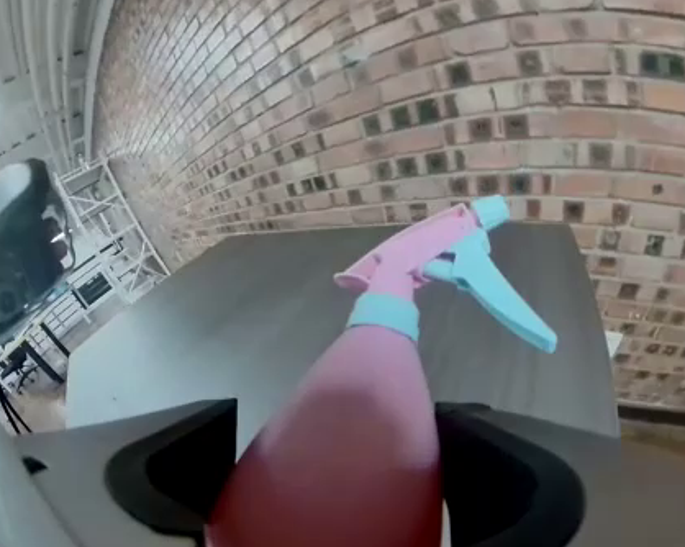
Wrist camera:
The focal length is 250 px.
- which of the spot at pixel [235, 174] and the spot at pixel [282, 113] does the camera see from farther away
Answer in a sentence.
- Between the spot at pixel [282, 113] and the spot at pixel [235, 174], the one that lies farther from the camera is the spot at pixel [235, 174].
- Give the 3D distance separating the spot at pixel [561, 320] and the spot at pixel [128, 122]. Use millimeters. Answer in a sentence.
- The segment joining the spot at pixel [561, 320] and the spot at pixel [128, 122] has a length of 2369 millimetres.
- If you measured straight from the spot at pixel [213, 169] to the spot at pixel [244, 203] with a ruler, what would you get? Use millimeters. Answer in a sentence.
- The spot at pixel [213, 169] and the spot at pixel [244, 203] sit about 238 millimetres from each other.
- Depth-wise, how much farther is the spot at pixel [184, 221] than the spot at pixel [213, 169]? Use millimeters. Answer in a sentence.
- The distance from the camera to the spot at pixel [184, 221] minus the distance to the spot at pixel [213, 169] comes out to 564 millimetres.
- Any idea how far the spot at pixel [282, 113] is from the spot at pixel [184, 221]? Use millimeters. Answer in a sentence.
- The distance of the spot at pixel [282, 113] from the spot at pixel [184, 221] is about 1341 millimetres.
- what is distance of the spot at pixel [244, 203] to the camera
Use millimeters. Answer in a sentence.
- The depth of the spot at pixel [244, 203] is 1047 millimetres.
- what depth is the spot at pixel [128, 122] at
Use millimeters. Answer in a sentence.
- The spot at pixel [128, 122] sits 1264 millimetres from the camera.
